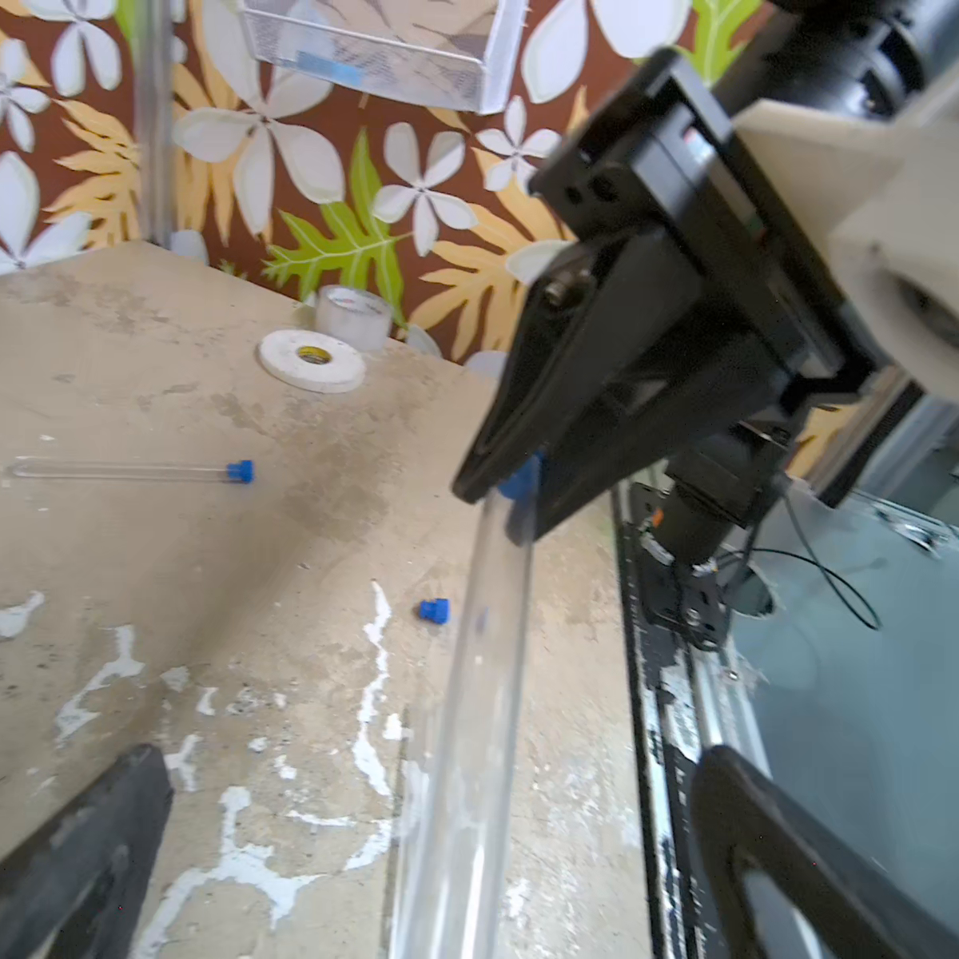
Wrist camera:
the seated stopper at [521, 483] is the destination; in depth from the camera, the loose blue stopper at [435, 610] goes closer
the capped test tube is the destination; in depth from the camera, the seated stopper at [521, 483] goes farther
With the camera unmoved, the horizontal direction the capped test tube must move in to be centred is right.
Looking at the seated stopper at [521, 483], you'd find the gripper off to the left in this shot.
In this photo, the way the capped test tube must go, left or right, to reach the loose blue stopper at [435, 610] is right.
